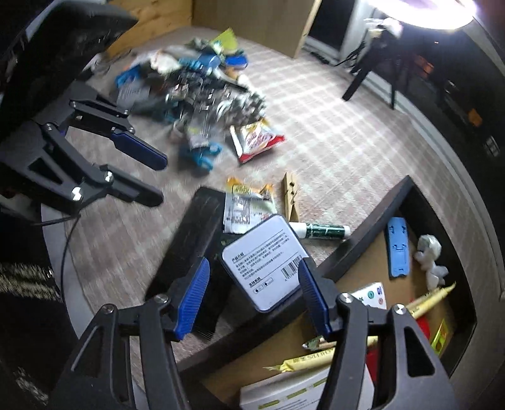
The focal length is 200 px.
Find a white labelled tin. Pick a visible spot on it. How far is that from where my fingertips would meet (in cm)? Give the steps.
Where the fingertips would meet: at (254, 263), depth ≈ 12.9 cm
White labelled tin: at (265, 262), depth ≈ 16.3 cm
Ahead = object depth − fingertip depth = 16.3 − 12.9 = 3.4 cm
Right of the fingertips ≈ 1.0 cm
Down from the fingertips ≈ 0.9 cm
Total distance = √(ahead² + right² + down²) = √(3.4² + 1.0² + 0.9²) = 3.7 cm
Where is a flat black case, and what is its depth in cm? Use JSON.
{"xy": [196, 240], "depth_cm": 18.4}
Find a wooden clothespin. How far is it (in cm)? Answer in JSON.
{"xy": [290, 196], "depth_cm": 21.0}
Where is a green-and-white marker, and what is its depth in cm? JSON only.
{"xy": [319, 230], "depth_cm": 19.5}
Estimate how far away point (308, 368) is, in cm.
11.6
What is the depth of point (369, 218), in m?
0.198
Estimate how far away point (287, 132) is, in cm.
25.9
